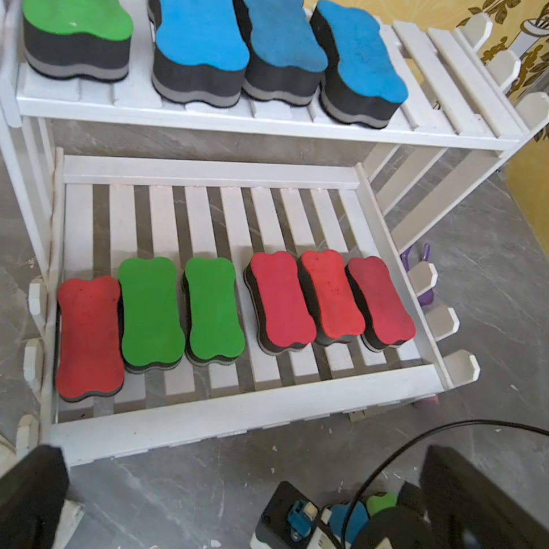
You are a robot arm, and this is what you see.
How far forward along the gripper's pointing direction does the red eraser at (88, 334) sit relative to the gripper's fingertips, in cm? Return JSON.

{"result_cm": 12}

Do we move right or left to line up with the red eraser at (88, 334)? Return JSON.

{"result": "left"}

